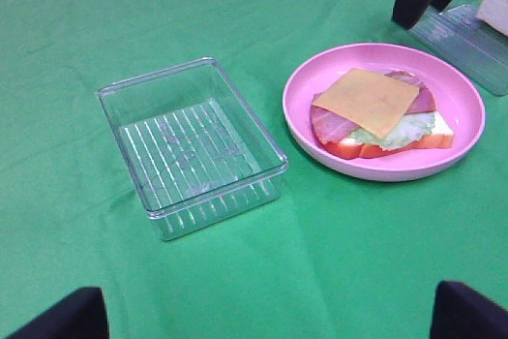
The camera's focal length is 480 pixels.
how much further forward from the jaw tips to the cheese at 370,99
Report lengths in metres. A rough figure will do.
0.41 metres

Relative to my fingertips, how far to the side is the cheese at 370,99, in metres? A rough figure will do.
right 0.11 metres

